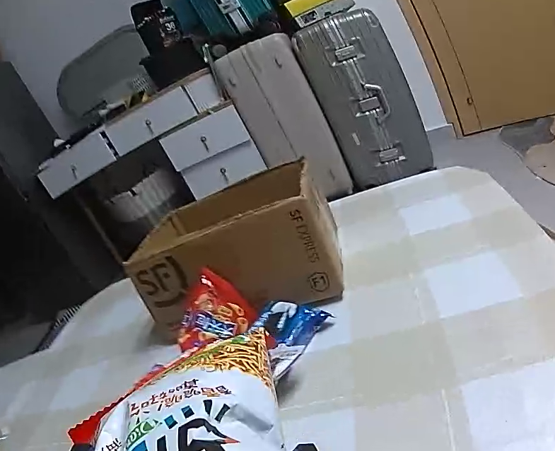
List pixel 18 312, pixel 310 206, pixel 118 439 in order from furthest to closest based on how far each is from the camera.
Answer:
pixel 18 312 → pixel 310 206 → pixel 118 439

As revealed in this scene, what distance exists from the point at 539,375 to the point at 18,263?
2575 millimetres

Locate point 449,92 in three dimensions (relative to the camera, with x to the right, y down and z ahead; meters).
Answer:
(0.993, -0.809, 2.289)

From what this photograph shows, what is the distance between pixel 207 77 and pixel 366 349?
1782 mm

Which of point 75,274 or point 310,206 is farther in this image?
point 75,274

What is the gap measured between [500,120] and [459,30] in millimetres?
556

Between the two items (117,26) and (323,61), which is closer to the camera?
(323,61)

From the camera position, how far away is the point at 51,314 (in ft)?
7.742

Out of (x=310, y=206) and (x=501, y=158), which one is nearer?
(x=310, y=206)

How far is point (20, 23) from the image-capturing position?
83.36 inches

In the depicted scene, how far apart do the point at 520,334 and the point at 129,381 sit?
420mm

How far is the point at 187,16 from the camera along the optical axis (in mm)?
1886

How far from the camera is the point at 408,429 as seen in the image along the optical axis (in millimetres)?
266

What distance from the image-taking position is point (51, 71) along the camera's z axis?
7.350 feet

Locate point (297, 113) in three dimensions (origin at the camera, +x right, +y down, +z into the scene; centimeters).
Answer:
(10.2, -50.8, 192.0)

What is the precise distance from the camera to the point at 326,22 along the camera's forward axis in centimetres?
176.3

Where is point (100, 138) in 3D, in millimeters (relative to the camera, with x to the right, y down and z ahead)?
(-815, -454, 1944)

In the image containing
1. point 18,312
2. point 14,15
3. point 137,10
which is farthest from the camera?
point 18,312

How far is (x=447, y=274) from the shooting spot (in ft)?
1.357

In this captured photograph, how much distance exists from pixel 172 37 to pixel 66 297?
5.126 feet

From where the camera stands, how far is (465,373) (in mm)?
292

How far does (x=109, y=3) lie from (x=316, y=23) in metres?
1.159

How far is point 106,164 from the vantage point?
77.74 inches
